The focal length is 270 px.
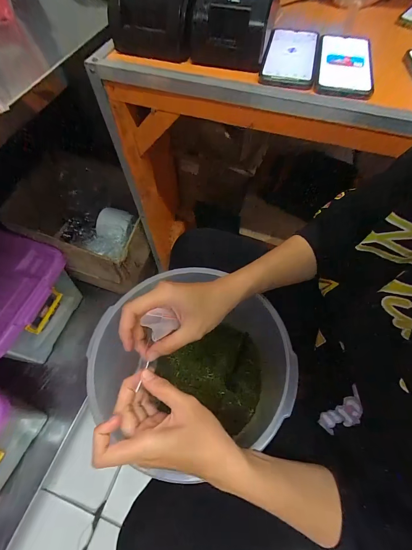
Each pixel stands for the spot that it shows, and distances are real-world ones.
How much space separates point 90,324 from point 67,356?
0.433 feet

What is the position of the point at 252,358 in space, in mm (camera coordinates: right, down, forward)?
(86, 155, 491)

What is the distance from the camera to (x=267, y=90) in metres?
0.388

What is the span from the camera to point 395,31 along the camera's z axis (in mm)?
480

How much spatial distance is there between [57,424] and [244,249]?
2.750ft

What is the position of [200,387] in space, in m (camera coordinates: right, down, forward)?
(-0.011, 0.208, 0.494)

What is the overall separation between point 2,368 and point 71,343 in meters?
0.206

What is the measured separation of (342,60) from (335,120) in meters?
0.123

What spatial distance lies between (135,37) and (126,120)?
12.9cm

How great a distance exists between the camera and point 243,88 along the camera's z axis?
39.2 cm

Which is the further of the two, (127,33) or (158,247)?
(158,247)

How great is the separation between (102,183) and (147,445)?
942 millimetres

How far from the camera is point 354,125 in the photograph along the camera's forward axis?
1.224 ft

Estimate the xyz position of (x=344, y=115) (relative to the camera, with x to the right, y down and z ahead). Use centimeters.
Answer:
(19.1, -22.1, 36.8)

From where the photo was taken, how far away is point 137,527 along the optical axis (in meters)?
0.347

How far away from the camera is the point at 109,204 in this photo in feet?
3.467

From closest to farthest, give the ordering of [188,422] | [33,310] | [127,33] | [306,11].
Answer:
[188,422]
[127,33]
[306,11]
[33,310]

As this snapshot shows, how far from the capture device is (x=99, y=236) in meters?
0.927

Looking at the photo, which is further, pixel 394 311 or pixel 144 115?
pixel 144 115

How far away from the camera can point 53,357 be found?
3.058ft

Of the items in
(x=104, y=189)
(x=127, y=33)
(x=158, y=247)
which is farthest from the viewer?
(x=104, y=189)

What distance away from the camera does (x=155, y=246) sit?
0.885 metres

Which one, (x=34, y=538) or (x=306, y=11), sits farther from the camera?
(x=34, y=538)
